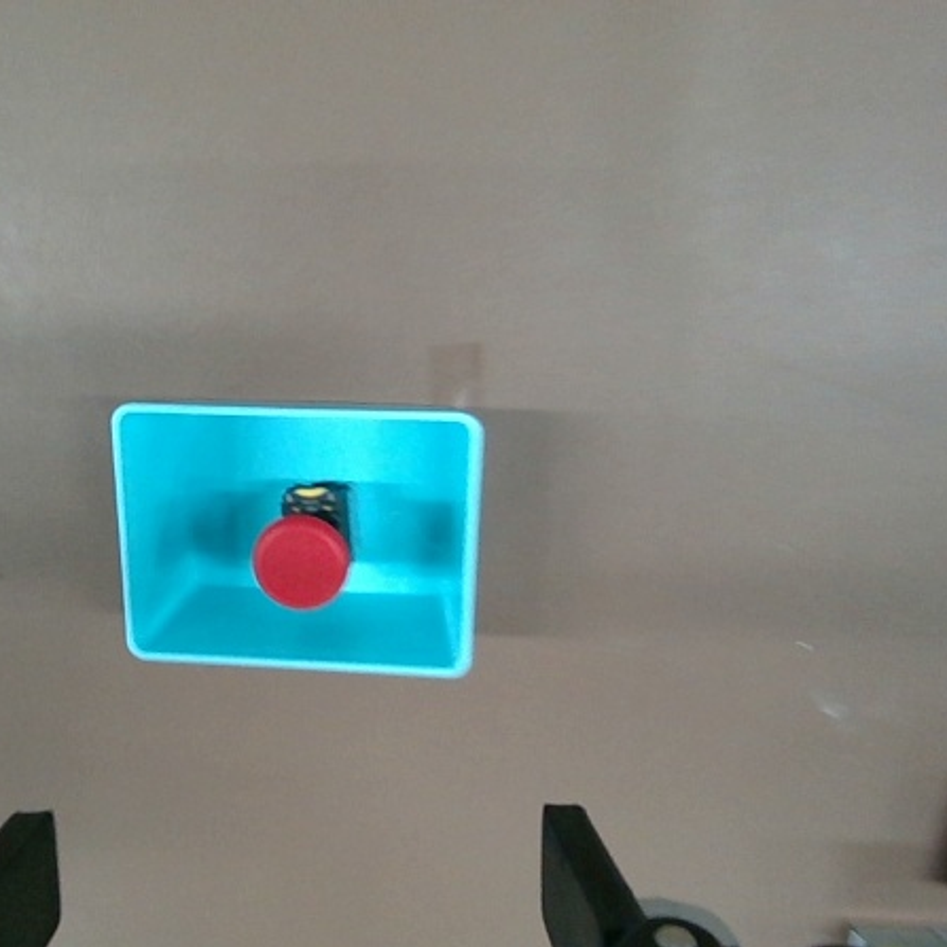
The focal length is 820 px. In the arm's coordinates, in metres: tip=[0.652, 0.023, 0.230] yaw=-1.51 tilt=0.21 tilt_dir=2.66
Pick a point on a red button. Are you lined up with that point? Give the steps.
Red button: at (304, 562)
Where the gripper would land: (389, 513)
Gap right in the image ≈ -0.028 m
Gap up in the image ≈ 0.001 m
Image right, in the arm's axes = (cos(yaw), sin(yaw)) = (cos(-1.51), sin(-1.51)) = (0.061, -0.998)
Image up, in the arm's axes = (-sin(yaw), cos(yaw)) = (0.998, 0.061)
Move = gap right × image right + gap up × image up = -0.028 × (0.061, -0.998) + 0.001 × (0.998, 0.061) = (-0.001, 0.028) m
Goal = tip + move = (0.652, 0.023) + (-0.001, 0.028) = (0.651, 0.051) m
Distance to move = √((-0.001)² + 0.028²) = 0.028 m
Lined up (within 0.02 m)? 0.028 ≥ 0.02, so no
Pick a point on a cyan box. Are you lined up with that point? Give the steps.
Cyan box: at (159, 532)
Where the gripper would land: (389, 513)
Gap right in the image ≈ -0.099 m
Gap up in the image ≈ 0.001 m
Image right, in the arm's axes = (cos(yaw), sin(yaw)) = (cos(-1.51), sin(-1.51)) = (0.061, -0.998)
Image up, in the arm's axes = (-sin(yaw), cos(yaw)) = (0.998, 0.061)
Move = gap right × image right + gap up × image up = -0.099 × (0.061, -0.998) + 0.001 × (0.998, 0.061) = (-0.005, 0.099) m
Goal = tip + move = (0.652, 0.023) + (-0.005, 0.099) = (0.647, 0.122) m
Distance to move = √((-0.005)² + 0.099²) = 0.099 m
Lined up (within 0.02 m)? 0.099 ≥ 0.02, so no
